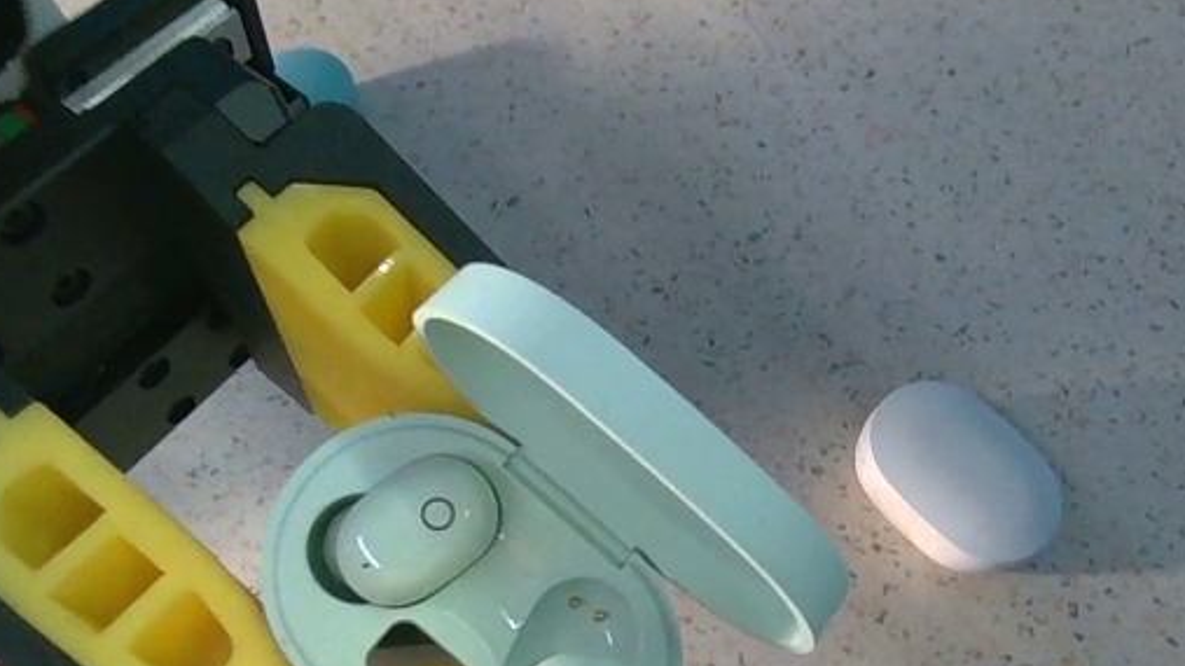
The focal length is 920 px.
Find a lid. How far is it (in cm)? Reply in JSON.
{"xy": [594, 417], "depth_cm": 8.8}
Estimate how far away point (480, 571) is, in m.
0.119
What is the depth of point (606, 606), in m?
0.120
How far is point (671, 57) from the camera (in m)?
0.344
